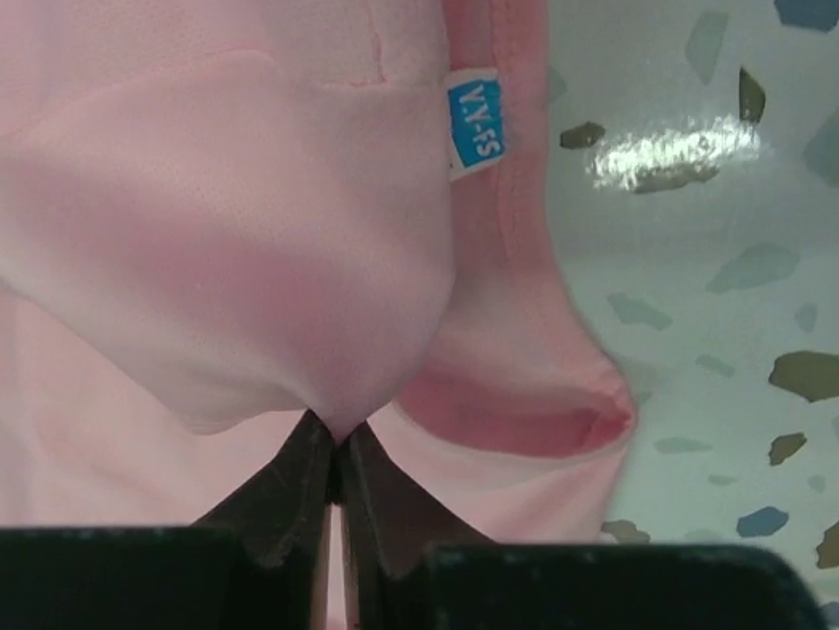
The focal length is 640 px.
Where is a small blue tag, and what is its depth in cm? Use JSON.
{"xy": [476, 94], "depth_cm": 15.1}
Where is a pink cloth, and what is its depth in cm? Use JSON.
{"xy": [140, 214], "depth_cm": 16.6}
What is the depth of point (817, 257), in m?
0.156
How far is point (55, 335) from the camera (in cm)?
22.9
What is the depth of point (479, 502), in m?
0.220
